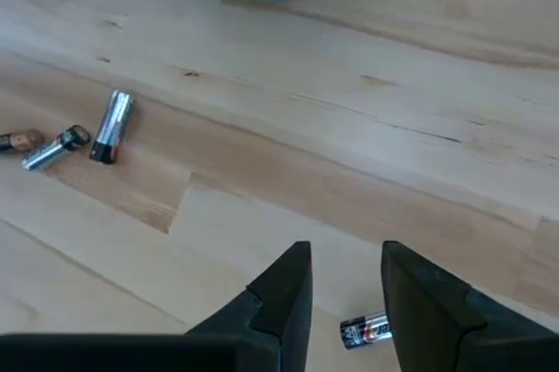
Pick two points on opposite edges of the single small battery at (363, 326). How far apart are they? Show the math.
True size ≈ 1.3 cm
Edge pixels: (361, 316), (368, 343)
Size in pixels = √((368 − 361)² + (343 − 316)²) = 28 px
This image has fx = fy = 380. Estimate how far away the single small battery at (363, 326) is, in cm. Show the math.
Distance from the camera = focal length × true size / size in pixels = 380 × 1.3 / 28 = 17.6 cm
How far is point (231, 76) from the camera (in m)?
0.242
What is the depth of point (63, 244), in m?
0.262
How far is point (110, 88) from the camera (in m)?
0.268
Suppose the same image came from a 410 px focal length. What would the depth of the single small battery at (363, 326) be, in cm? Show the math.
Distance from the camera = focal length × true size / size in pixels = 410 × 1.3 / 28 = 19.0 cm
